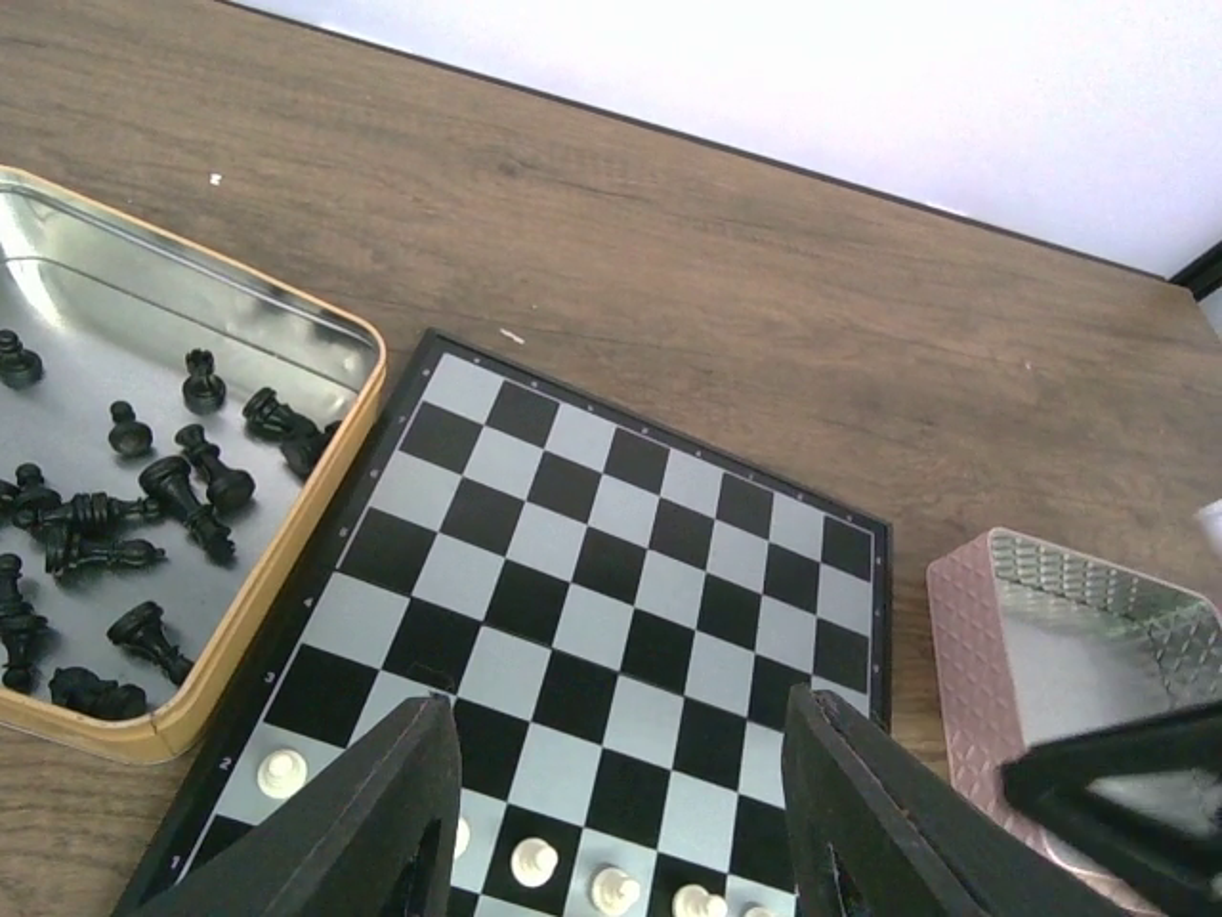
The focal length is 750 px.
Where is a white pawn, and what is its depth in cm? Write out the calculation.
Location: (531, 860)
Opposite edges: (516, 879), (548, 847)
Span in the image = √((548 − 516)² + (879 − 847)²) = 45 px
Actual span ≈ 1.5 cm
Depth = focal length × actual span ÷ span in the image = 750 × 1.5 ÷ 45 = 25.0 cm
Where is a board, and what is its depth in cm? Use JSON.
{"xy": [617, 597], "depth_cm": 34.3}
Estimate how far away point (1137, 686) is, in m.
0.45
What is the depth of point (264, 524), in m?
0.32
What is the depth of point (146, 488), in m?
0.30
